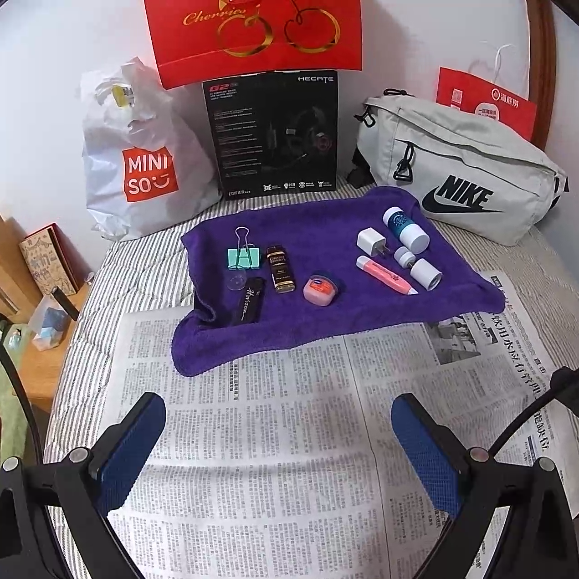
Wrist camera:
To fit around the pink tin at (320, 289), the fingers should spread 4 cm.
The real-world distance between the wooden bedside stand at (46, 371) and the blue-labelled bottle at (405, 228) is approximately 79 cm.
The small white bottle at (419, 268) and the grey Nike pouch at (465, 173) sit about 21 cm from each other.
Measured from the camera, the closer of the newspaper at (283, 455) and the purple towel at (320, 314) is the newspaper.
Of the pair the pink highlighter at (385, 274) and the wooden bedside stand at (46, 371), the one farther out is the wooden bedside stand.
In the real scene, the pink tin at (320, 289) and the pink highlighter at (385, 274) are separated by 9 cm, point to point.
